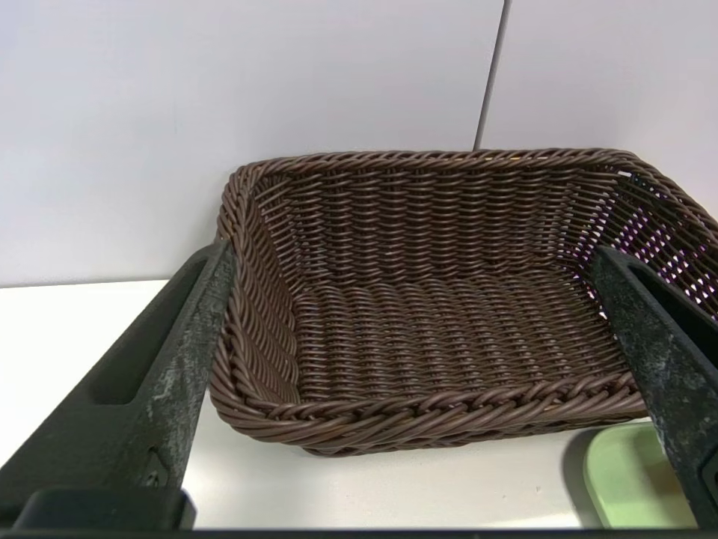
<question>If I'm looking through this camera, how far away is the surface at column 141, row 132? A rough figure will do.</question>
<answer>around 309 mm</answer>
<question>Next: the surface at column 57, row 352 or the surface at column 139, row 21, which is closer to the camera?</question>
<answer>the surface at column 139, row 21</answer>
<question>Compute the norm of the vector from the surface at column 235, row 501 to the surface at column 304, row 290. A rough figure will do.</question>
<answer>around 151 mm</answer>
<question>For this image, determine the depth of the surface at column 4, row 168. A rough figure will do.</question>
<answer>around 315 mm</answer>
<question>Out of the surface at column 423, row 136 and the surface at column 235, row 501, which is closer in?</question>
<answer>the surface at column 235, row 501</answer>
